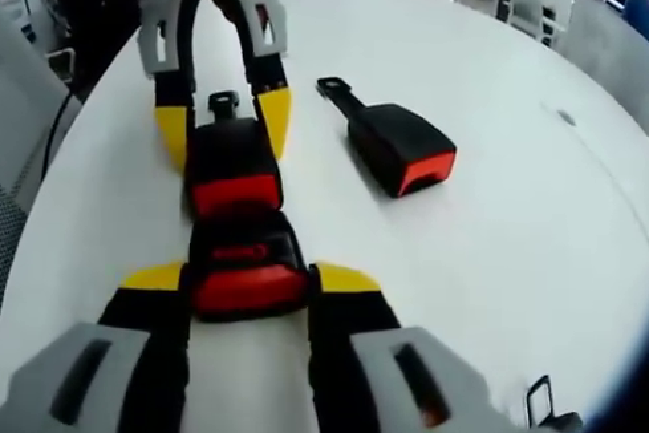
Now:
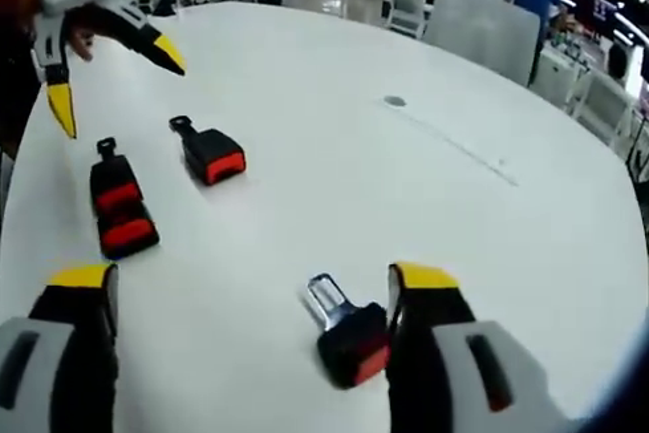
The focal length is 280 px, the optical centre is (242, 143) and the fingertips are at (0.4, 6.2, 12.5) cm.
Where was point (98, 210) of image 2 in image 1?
[196, 209]
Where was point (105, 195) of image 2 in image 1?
[213, 187]
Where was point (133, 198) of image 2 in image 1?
[268, 204]
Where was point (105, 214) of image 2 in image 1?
[209, 220]
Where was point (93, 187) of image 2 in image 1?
[191, 166]
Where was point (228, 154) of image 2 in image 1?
[438, 154]
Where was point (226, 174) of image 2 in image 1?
[423, 182]
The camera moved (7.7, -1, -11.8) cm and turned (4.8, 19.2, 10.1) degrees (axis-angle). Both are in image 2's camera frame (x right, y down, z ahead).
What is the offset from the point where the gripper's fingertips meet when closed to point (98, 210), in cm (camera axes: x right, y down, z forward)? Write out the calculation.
Same point in image 1: (196, 209)
Lens distortion: too large to triangulate
Estimated depth ≈ 23.9 cm
Right of the camera ≈ -13.8 cm
Down from the camera ≈ 6.4 cm
Offset = (right, down, depth) − fingertips = (-13.8, 6.4, 23.9) − (0.4, 6.2, 12.5) = (-14.2, 0.2, 11.4) cm
Is that point where the fingertips would close? no
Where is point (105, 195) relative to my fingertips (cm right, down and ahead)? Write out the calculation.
Same point in image 1: (213, 187)
Lens distortion: too large to triangulate
Estimated depth ≈ 23.9 cm
Right of the camera ≈ -13.0 cm
Down from the camera ≈ 4.9 cm
Offset = (right, down, depth) − fingertips = (-13.0, 4.9, 23.9) − (0.4, 6.2, 12.5) = (-13.4, -1.3, 11.4) cm
Is that point where the fingertips would close? no
